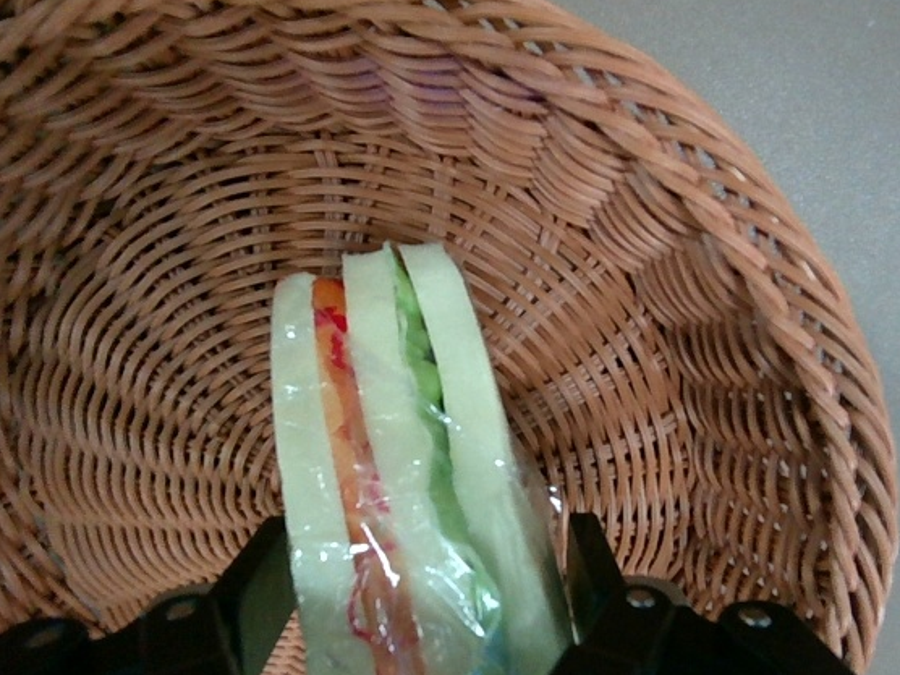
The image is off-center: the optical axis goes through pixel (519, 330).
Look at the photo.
Input: From the spot where the gripper fingertips meet, where is the sandwich? I want three numbers in centimetres, along the camera axes x right, y down, z forward.
Output: [-0.6, -0.4, -4.2]
